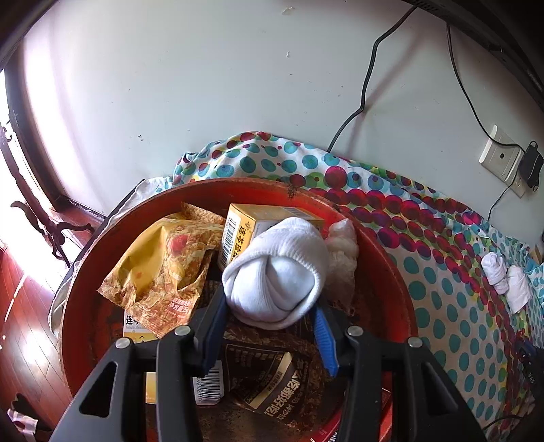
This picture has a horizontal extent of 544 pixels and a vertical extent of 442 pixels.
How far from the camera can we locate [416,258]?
21.9 centimetres

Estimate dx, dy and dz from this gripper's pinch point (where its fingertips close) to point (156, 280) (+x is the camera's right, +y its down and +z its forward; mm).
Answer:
(-89, 2, 17)

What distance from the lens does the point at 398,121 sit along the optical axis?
242 millimetres

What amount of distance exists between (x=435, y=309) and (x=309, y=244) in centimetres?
20.9

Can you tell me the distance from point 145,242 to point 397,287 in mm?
227

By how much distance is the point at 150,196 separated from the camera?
0.490 metres

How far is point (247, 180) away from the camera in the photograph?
235 millimetres

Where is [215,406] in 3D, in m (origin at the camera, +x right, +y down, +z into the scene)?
(-0.034, 0.111, 0.098)

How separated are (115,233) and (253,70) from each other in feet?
1.011

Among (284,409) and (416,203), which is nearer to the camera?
(284,409)

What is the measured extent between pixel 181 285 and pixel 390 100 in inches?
13.81

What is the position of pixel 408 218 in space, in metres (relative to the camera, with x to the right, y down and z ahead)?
(0.212, -0.024, 0.265)

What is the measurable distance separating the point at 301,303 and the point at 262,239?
0.037 meters

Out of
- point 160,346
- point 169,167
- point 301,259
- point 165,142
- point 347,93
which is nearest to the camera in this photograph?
point 160,346

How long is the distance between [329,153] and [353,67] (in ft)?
0.512

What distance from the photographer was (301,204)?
23.0 centimetres

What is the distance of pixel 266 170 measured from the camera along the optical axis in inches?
11.44

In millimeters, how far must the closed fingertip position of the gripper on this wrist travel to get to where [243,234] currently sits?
38

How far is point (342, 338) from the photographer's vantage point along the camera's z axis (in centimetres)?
7.3

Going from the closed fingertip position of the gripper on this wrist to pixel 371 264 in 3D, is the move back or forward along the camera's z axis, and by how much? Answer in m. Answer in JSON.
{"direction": "forward", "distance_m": 0.055}

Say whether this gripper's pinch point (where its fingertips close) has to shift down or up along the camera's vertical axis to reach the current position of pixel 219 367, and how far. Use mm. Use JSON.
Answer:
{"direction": "down", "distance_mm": 44}

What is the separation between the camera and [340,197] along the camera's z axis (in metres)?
0.283

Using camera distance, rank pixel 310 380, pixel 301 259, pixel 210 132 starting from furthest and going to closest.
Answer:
pixel 210 132
pixel 310 380
pixel 301 259

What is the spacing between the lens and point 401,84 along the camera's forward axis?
19.6cm

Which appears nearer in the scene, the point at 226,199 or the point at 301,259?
the point at 301,259

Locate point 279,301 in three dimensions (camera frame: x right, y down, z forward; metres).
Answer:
(0.005, 0.032, 0.097)

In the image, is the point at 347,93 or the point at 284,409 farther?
the point at 347,93
